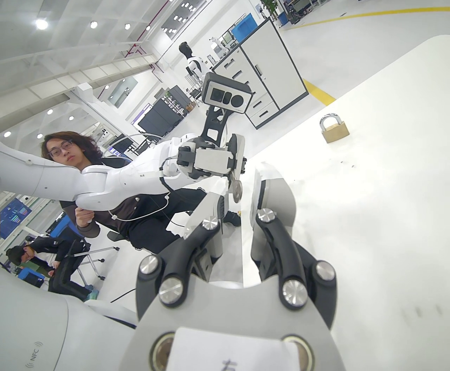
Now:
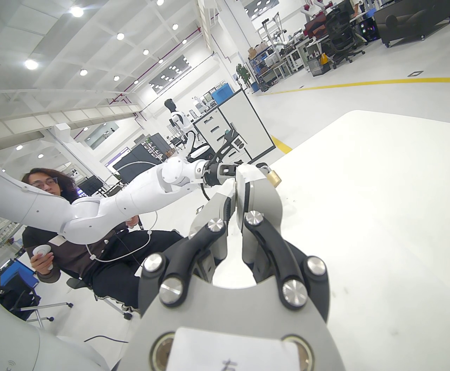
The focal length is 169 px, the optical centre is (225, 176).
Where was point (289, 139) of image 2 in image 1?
[326, 83]
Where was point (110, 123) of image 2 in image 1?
[129, 78]
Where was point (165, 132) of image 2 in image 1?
[183, 84]
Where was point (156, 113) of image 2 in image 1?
[173, 62]
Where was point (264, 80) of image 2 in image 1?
[295, 9]
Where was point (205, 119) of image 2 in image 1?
[225, 63]
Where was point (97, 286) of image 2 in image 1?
[133, 239]
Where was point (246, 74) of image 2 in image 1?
[272, 3]
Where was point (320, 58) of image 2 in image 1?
out of view
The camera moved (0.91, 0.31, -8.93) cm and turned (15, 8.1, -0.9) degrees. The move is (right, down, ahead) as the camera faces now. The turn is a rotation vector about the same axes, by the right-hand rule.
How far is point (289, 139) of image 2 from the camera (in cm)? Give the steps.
In image 1: (326, 83)
Lens distortion: small
With the camera's turn undone = (326, 83) rotated by (-15, -8.1, 0.9) degrees = (289, 140)
Parallax in y = 140 - 139 = 1 px, too small to triangulate
Depth by eye ≈ 231.5 cm
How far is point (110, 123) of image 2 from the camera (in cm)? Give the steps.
In image 1: (129, 78)
Lens distortion: small
With the camera's turn undone = (129, 78) rotated by (-15, -8.1, 0.9) degrees = (109, 123)
Parallax in x = 109 - 110 = -1 px, too small to triangulate
Depth by eye ≈ 580.0 cm
